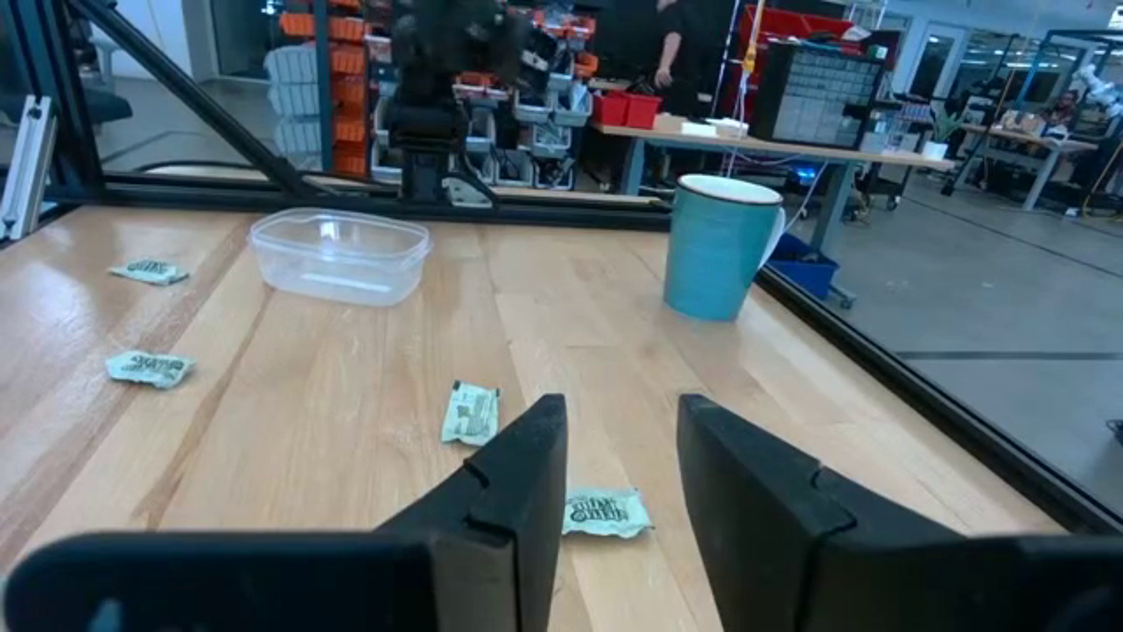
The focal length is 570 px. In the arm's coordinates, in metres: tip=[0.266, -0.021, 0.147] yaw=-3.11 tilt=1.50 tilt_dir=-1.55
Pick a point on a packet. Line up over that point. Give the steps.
Packet: pixel (607, 515)
Going straight down, the gripper lands: below the image
Offset right in the image ≈ 0.029 m
Offset up in the image ≈ 0.137 m
Image right, in the arm's axes = (cos(yaw), sin(yaw)) = (cos(-3.11), sin(-3.11)) = (-1.000, -0.032)
Image up, in the arm's axes = (-sin(yaw), cos(yaw)) = (0.032, -1.000)
Move = offset right · image right + offset up · image up = 0.029 · (-1.000, -0.032) + 0.137 · (0.032, -1.000) = (-0.025, -0.138) m
New position = tip + move = (0.266, -0.021) + (-0.025, -0.138) = (0.241, -0.159) m
Distance to move = √((-0.025)² + (-0.138)²) = 0.140 m
Lined up already (within 0.02 m)? 0.140 ≥ 0.02, so no
